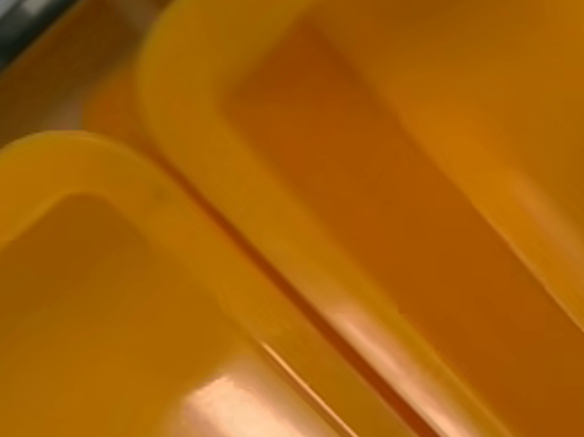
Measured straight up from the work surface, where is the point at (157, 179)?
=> about 67 mm
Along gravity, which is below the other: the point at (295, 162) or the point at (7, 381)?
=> the point at (7, 381)
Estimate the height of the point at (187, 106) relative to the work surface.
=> about 67 mm
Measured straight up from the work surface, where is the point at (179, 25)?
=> about 66 mm
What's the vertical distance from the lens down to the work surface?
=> about 224 mm
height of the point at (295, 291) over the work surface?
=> about 67 mm
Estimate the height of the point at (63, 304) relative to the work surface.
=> about 0 mm
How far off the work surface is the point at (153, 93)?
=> about 67 mm
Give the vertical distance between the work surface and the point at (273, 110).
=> about 47 mm
